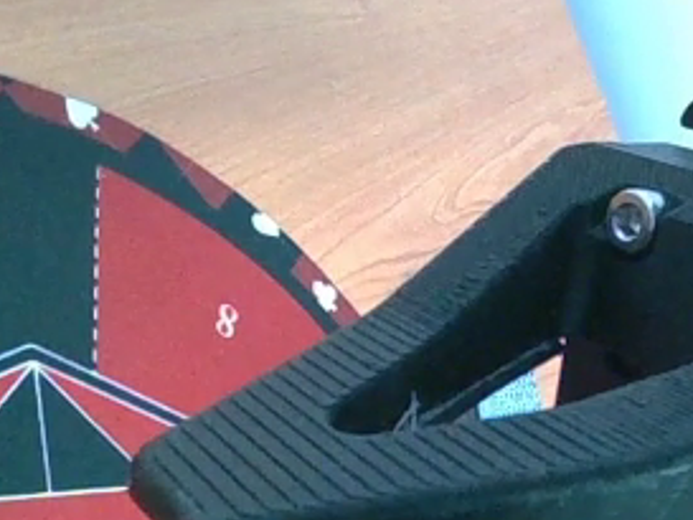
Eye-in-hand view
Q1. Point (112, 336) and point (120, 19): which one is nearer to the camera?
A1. Point (112, 336)

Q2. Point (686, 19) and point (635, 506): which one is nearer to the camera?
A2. Point (635, 506)

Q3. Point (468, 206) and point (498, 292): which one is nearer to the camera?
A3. Point (498, 292)

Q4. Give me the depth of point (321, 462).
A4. ~81mm

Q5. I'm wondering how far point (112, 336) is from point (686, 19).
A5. ~614mm

